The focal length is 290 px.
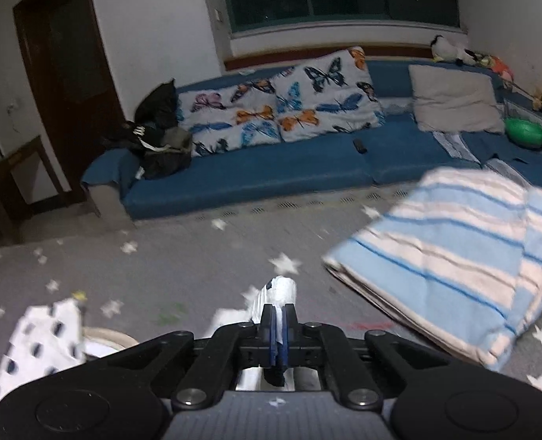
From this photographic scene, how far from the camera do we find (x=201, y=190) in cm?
121.0

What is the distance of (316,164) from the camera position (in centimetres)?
123.8

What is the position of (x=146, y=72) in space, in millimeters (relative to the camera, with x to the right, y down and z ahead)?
(-852, -1027, 1694)

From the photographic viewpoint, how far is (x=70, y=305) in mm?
288

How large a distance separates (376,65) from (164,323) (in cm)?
174.7

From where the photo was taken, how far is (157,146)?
138.0 cm

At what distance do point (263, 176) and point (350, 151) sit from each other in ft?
1.431

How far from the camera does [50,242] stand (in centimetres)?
45.6

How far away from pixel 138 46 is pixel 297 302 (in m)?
2.042

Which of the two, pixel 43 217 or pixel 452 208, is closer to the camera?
pixel 452 208

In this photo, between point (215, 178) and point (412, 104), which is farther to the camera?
point (412, 104)

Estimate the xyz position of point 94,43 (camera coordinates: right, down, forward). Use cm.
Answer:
(-132.0, -135.9, 161.1)

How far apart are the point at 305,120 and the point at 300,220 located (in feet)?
4.194

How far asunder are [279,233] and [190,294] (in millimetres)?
128

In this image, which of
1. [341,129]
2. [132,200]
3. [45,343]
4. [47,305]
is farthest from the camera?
[341,129]

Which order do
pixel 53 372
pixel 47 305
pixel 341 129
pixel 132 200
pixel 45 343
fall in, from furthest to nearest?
pixel 341 129 → pixel 132 200 → pixel 47 305 → pixel 45 343 → pixel 53 372

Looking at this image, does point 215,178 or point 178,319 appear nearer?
point 178,319

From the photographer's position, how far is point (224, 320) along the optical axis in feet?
0.851

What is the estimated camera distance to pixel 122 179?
1.270m

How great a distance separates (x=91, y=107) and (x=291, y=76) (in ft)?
5.253

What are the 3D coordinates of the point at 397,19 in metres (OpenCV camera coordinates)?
(1.058, -1.747, 1.909)

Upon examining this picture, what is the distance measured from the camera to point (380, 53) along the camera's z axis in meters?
1.780

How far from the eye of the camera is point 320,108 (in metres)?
1.521
